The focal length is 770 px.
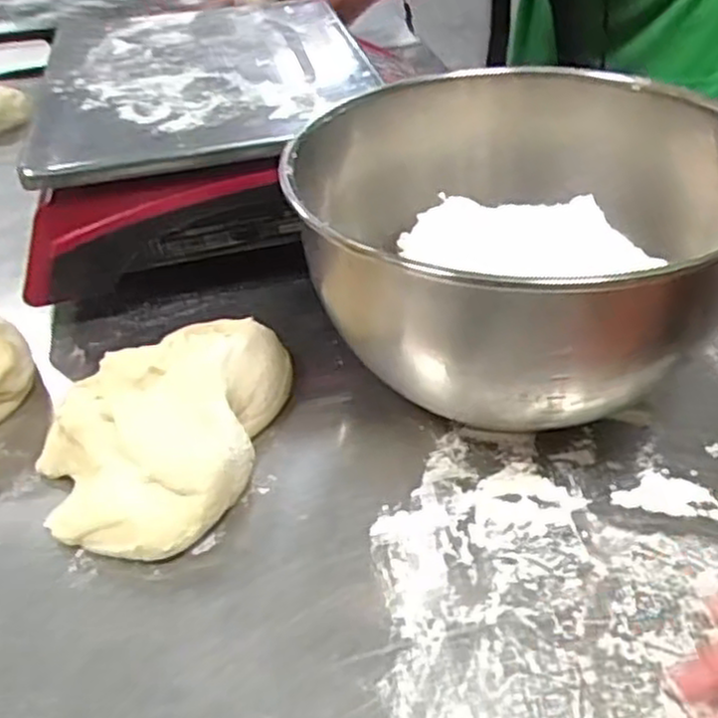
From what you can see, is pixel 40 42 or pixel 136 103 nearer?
pixel 136 103

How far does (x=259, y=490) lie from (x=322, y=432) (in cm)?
4.7

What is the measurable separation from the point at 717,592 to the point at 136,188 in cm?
35.3

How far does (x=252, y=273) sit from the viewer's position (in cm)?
50.6

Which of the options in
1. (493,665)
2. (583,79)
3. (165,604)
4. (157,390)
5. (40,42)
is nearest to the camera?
(493,665)

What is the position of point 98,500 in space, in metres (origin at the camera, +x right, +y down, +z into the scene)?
(-0.118, 0.064, 0.349)

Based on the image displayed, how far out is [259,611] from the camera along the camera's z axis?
0.322m

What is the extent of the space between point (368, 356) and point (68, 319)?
22.2 cm

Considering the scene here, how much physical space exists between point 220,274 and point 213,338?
0.362 ft

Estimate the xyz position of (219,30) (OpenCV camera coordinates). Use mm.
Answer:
(-107, -252, 589)

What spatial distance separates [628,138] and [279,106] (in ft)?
0.673

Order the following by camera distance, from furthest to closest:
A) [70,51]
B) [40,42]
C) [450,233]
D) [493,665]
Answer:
[40,42], [70,51], [450,233], [493,665]

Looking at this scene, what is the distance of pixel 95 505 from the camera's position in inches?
13.73

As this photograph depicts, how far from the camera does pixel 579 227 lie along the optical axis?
46.6cm

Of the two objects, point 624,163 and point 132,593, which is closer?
point 132,593

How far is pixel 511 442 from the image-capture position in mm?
384

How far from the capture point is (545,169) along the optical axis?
459mm

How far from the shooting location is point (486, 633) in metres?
0.307

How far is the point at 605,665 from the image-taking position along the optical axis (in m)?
0.293

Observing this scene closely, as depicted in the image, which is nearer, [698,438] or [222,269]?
[698,438]

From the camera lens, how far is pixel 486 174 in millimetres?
463

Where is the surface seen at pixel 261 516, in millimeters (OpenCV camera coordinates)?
(-46, 74, 360)

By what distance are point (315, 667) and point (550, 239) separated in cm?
29.1
